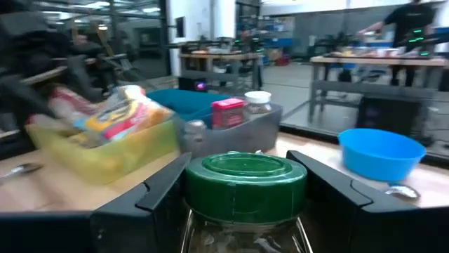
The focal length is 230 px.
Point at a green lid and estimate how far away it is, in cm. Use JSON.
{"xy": [247, 186], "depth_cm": 7.0}
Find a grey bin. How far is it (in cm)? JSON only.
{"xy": [250, 137], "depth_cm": 40.1}
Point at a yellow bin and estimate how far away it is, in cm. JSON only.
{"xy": [102, 164], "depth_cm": 34.3}
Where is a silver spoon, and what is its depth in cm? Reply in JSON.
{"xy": [400, 190], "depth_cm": 32.5}
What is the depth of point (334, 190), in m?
0.068
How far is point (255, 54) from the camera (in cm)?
362.6
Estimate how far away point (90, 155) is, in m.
0.328
